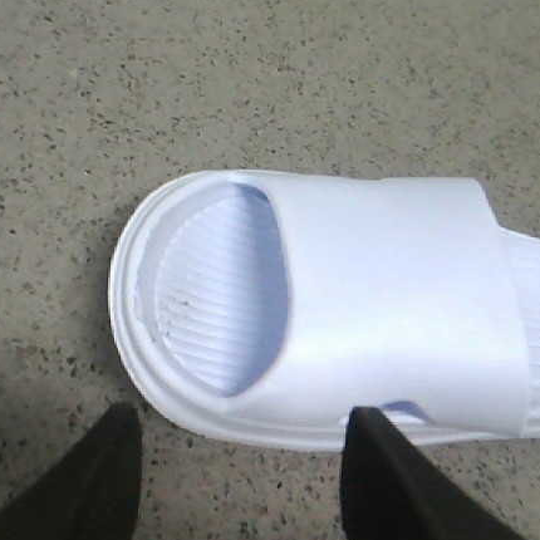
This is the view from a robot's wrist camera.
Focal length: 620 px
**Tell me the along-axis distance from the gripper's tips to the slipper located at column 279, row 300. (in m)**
Estimated 0.077m.

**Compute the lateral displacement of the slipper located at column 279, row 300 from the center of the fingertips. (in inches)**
0.4in to the right, roughly.

